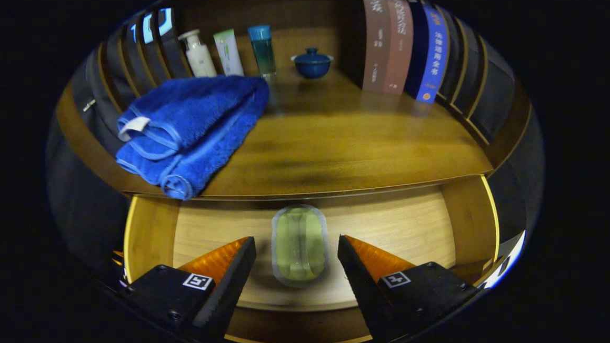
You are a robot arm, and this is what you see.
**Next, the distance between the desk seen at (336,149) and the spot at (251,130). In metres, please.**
A string stretched from the desk seen at (336,149) to the spot at (251,130) would measure 0.100 metres.

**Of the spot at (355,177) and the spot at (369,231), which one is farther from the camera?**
From the camera's viewpoint, the farther of the spot at (369,231) and the spot at (355,177) is the spot at (369,231).

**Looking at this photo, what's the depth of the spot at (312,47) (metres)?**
The distance from the camera to the spot at (312,47) comes out to 0.286 metres.

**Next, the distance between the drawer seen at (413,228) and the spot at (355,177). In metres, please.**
Straight-line distance, the drawer seen at (413,228) to the spot at (355,177): 0.149 metres.

